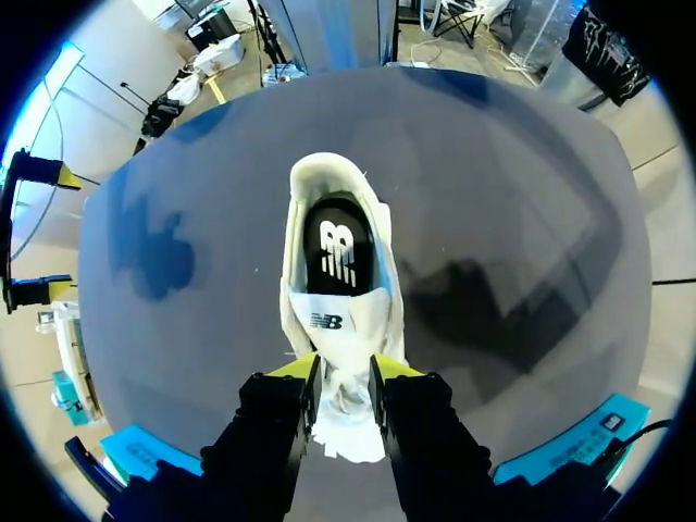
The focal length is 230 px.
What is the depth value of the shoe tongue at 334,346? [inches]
4.9 in
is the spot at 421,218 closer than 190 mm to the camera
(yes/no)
no
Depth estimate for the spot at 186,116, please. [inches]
49.9 in
